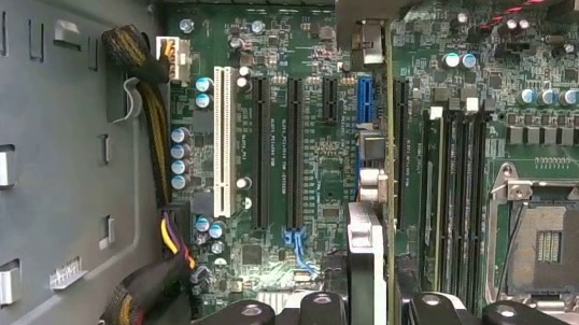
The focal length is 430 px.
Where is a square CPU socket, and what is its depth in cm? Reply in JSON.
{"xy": [549, 244], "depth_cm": 26.1}
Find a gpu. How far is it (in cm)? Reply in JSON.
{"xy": [366, 291], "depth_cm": 13.4}
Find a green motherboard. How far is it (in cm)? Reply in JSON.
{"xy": [281, 39], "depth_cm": 25.0}
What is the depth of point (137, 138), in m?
0.226
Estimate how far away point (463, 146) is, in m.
0.253
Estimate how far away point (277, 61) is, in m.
0.251
